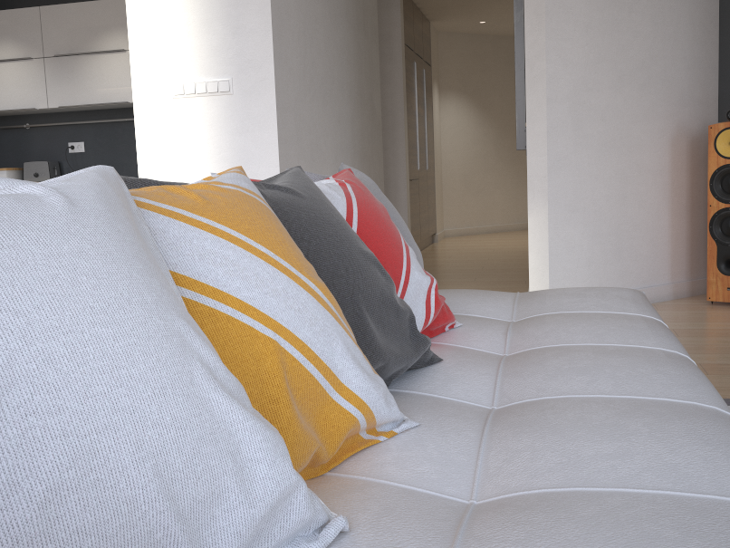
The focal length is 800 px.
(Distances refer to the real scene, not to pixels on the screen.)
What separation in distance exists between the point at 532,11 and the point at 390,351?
3.25 m

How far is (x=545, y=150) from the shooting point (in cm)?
418

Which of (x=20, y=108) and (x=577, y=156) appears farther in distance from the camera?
(x=20, y=108)

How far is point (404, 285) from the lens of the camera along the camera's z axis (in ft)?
5.74

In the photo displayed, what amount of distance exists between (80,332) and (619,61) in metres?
4.27

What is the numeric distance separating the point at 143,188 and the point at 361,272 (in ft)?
1.48

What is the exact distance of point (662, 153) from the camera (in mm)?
4660

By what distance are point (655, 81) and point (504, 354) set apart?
3327mm

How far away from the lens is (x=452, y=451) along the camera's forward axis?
1.14 metres

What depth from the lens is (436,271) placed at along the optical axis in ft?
21.8

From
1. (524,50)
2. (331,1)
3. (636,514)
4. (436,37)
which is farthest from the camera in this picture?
(436,37)

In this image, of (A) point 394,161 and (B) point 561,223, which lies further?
(A) point 394,161

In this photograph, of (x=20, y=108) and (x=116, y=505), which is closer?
(x=116, y=505)

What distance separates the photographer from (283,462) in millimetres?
768

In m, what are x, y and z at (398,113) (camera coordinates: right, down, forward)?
(0.31, -1.46, 7.31)

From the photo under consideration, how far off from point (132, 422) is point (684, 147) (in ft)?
15.4

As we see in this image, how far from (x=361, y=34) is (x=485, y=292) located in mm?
3602

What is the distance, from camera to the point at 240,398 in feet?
2.55

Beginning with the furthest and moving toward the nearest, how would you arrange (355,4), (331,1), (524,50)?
(355,4) → (331,1) → (524,50)

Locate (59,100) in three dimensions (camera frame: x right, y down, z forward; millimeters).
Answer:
(-2436, -1386, 6368)

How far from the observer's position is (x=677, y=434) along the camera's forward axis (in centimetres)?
114

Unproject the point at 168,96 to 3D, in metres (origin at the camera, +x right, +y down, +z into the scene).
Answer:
(-0.97, -0.88, 3.95)

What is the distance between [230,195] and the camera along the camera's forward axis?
113 centimetres
